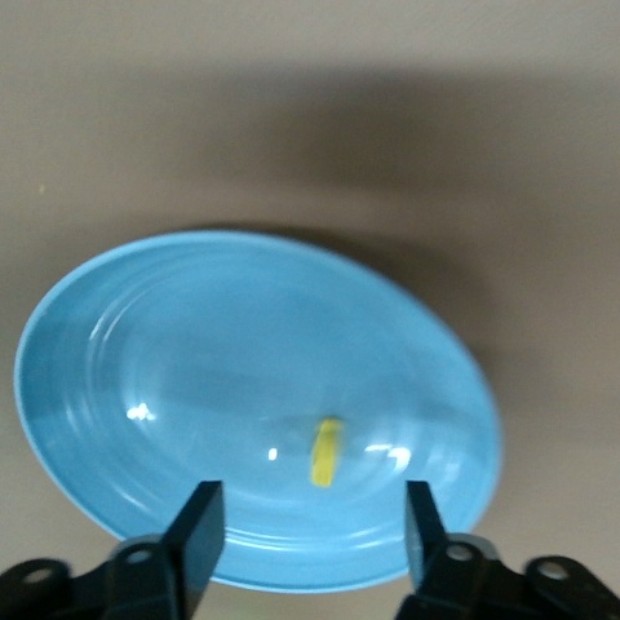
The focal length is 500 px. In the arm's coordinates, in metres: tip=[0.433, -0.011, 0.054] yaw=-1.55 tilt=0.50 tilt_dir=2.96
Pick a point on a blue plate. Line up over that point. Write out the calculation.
Blue plate: pixel (213, 350)
Where the gripper would land: (334, 390)
Offset right in the picture ≈ -0.050 m
Offset up in the picture ≈ 0.017 m
Picture right, in the arm's axes = (cos(yaw), sin(yaw)) = (cos(-1.55), sin(-1.55)) = (0.021, -1.000)
Picture up, in the arm's axes = (-sin(yaw), cos(yaw)) = (1.000, 0.021)
Move = offset right × picture right + offset up × picture up = -0.050 × (0.021, -1.000) + 0.017 × (1.000, 0.021) = (0.016, 0.050) m
New position = tip + move = (0.433, -0.011) + (0.016, 0.050) = (0.449, 0.039) m
Distance to move = √(0.016² + 0.050²) = 0.052 m
Lined up before moving (within 0.02 m)? 0.052 ≥ 0.02, so no
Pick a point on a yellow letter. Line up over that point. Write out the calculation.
Yellow letter: pixel (326, 452)
Where the gripper would land: (334, 390)
Offset right in the picture ≈ -0.004 m
Offset up in the picture ≈ -0.029 m
Picture right, in the arm's axes = (cos(yaw), sin(yaw)) = (cos(-1.55), sin(-1.55)) = (0.021, -1.000)
Picture up, in the arm's axes = (-sin(yaw), cos(yaw)) = (1.000, 0.021)
Move = offset right × picture right + offset up × picture up = -0.004 × (0.021, -1.000) + (-0.029) × (1.000, 0.021) = (-0.029, 0.003) m
New position = tip + move = (0.433, -0.011) + (-0.029, 0.003) = (0.404, -0.008) m
Distance to move = √((-0.029)² + 0.003²) = 0.029 m
Lined up before moving (within 0.02 m)? 0.029 ≥ 0.02, so no
